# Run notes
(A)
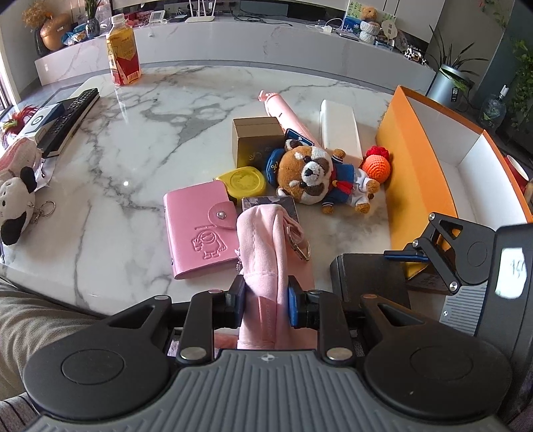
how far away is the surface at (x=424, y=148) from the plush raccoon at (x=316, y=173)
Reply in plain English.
The 3D distance between the plush raccoon at (x=316, y=173) and the surface at (x=424, y=148) comes to 12.9 cm.
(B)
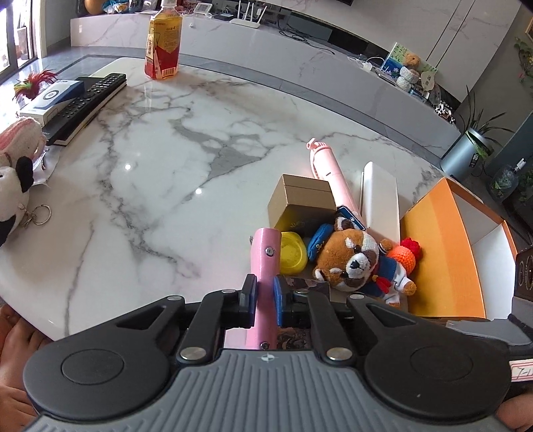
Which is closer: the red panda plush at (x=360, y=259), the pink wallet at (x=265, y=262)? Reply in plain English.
Between the red panda plush at (x=360, y=259) and the pink wallet at (x=265, y=262), the lens is nearest to the pink wallet.
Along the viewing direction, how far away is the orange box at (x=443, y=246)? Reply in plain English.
In this image, the depth of the orange box at (x=443, y=246) is roughly 24.5 cm.
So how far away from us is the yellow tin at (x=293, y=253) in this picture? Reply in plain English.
The z-distance from the camera to the yellow tin at (x=293, y=253) is 25.1 cm.
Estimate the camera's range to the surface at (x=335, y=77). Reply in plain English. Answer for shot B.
The camera sees the surface at (x=335, y=77) at a depth of 138.8 cm.
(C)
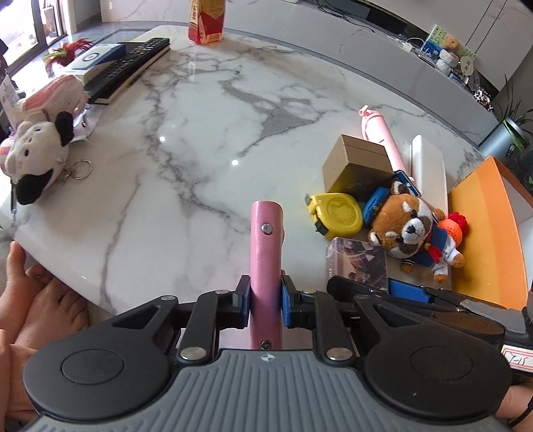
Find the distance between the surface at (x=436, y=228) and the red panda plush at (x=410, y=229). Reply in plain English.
distance from the surface at (x=436, y=228) to the red panda plush at (x=410, y=229) is roughly 4.6 cm
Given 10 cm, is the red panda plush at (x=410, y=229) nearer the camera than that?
no
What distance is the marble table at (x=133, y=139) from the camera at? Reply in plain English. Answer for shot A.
The depth at the marble table at (x=133, y=139) is 33.6 cm.
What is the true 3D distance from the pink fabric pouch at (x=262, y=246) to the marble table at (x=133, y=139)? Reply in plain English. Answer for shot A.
Straight-line distance, the pink fabric pouch at (x=262, y=246) to the marble table at (x=133, y=139): 32.2 cm.
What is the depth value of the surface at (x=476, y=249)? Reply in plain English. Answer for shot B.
The distance from the camera to the surface at (x=476, y=249) is 35.7 cm.
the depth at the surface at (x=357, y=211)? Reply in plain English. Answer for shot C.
In camera coordinates, the surface at (x=357, y=211) has a depth of 24.1 cm.
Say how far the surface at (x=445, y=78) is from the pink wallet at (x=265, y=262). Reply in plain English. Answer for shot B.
The real-world distance between the surface at (x=445, y=78) and the pink wallet at (x=265, y=262) is approximately 212.2 cm.
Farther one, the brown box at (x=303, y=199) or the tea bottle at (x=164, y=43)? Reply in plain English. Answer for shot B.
Between the brown box at (x=303, y=199) and the tea bottle at (x=164, y=43), the greater distance from the camera belongs to the tea bottle.
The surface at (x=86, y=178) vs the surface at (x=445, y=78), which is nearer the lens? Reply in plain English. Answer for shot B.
Between the surface at (x=86, y=178) and the surface at (x=445, y=78), the one closer to the camera is the surface at (x=86, y=178).
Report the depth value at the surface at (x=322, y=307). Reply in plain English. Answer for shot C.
Relative to the camera, the surface at (x=322, y=307) sits at a depth of 8.7 cm.
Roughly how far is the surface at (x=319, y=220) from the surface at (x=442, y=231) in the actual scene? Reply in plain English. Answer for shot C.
The surface at (x=442, y=231) lies at a distance from the surface at (x=319, y=220) of about 14.1 cm.
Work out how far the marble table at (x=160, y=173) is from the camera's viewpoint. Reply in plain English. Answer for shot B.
The depth at the marble table at (x=160, y=173) is 28.7 cm.
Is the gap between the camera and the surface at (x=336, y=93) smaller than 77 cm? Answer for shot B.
no
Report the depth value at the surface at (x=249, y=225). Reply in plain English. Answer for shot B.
The surface at (x=249, y=225) has a depth from the camera of 28.1 cm.
